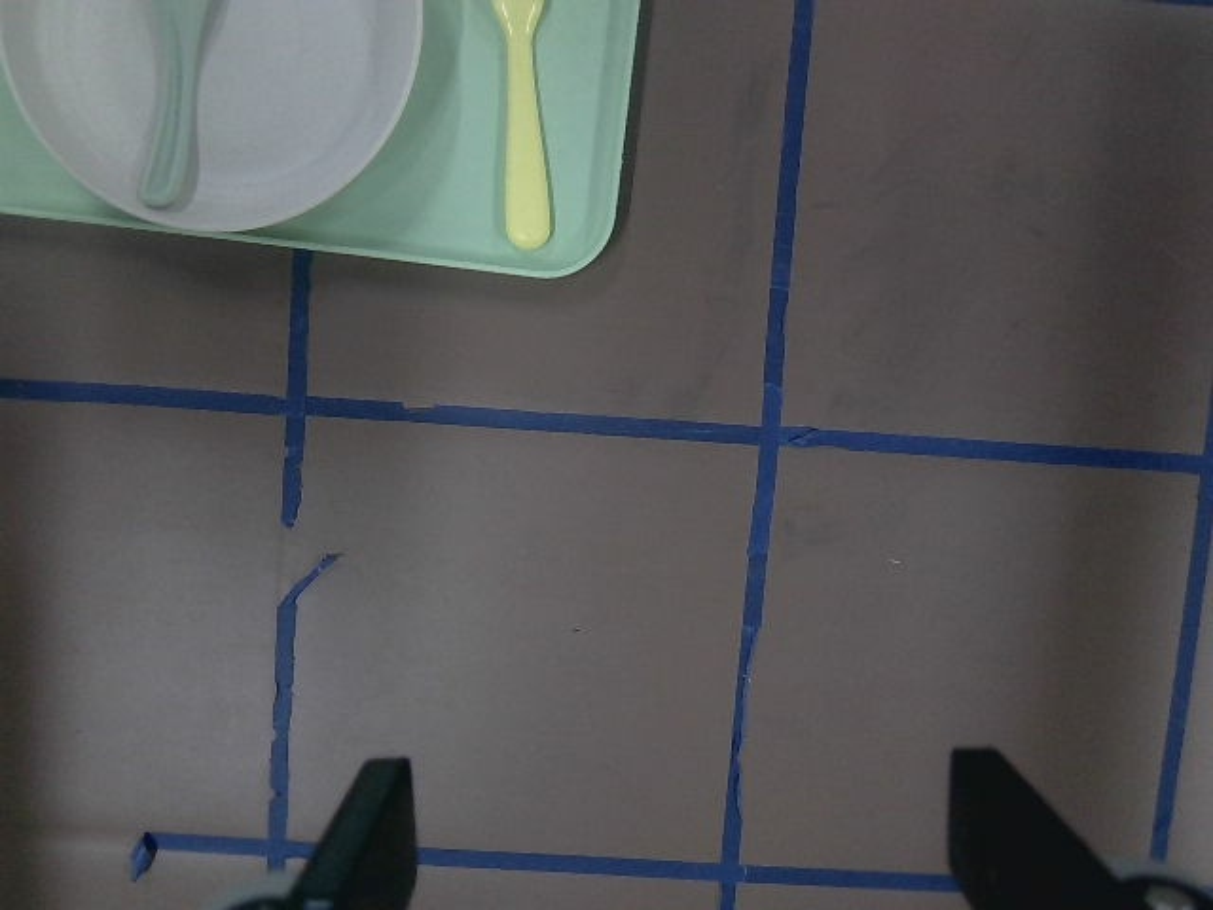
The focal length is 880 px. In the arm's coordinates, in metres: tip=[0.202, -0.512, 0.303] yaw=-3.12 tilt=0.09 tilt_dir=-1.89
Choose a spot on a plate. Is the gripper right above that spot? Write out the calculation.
Plate: at (306, 86)
Spot straight below the gripper: (621, 559)
Gap right in the image ≈ -0.153 m
Gap up in the image ≈ 0.241 m
Image right, in the arm's axes = (cos(yaw), sin(yaw)) = (cos(-3.12), sin(-3.12)) = (-1.000, -0.022)
Image up, in the arm's axes = (-sin(yaw), cos(yaw)) = (0.022, -1.000)
Move = gap right · image right + gap up · image up = -0.153 · (-1.000, -0.022) + 0.241 · (0.022, -1.000) = (0.158, -0.238) m
Target = tip + move = (0.202, -0.512) + (0.158, -0.238) = (0.360, -0.750) m
Distance to move = √(0.158² + (-0.238)²) = 0.286 m
Lined up (within 0.02 m)? 0.286 ≥ 0.02, so no
